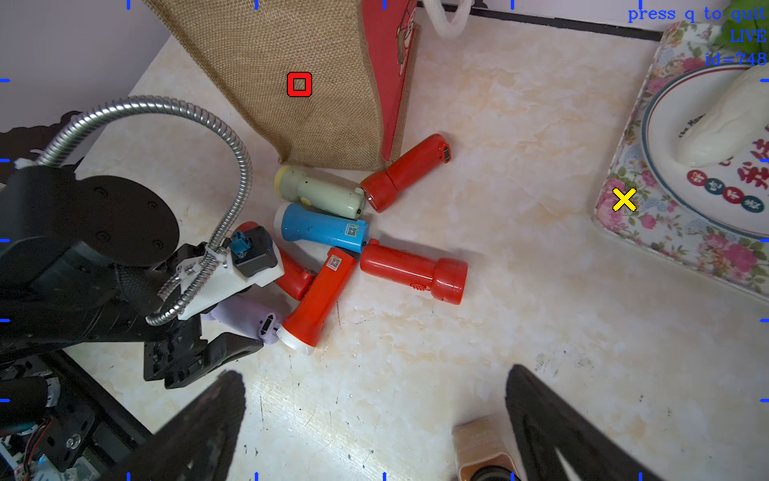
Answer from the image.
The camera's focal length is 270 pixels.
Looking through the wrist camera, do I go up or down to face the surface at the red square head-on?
up
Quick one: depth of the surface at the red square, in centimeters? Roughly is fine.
27 cm
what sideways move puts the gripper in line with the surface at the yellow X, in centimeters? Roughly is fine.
right: 29 cm
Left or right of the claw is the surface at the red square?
left
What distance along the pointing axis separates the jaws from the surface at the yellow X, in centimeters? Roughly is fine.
23 cm
